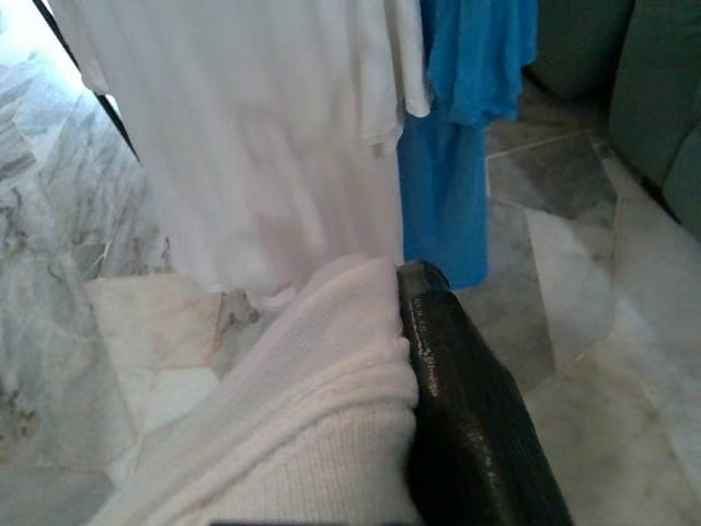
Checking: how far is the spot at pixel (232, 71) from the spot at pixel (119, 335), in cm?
around 65.3cm
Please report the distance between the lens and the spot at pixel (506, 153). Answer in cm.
around 96.4cm
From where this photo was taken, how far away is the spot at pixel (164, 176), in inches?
around 22.5in
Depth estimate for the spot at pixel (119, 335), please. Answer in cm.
around 88.9cm
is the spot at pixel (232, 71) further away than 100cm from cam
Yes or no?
no
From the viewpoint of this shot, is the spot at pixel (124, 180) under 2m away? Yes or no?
yes
